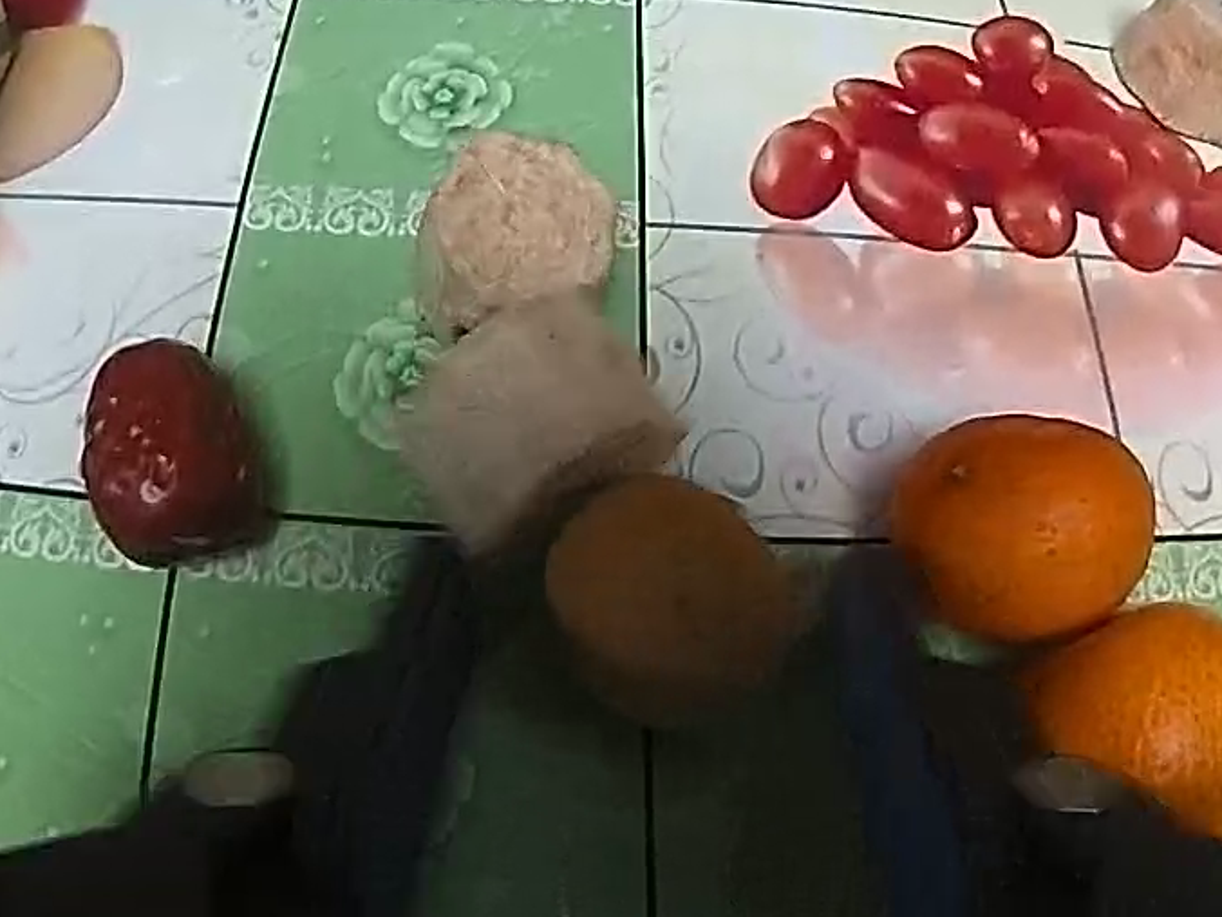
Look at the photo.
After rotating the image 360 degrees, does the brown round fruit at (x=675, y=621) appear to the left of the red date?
No.
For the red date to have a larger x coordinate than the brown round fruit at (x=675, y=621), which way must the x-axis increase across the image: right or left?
Left.
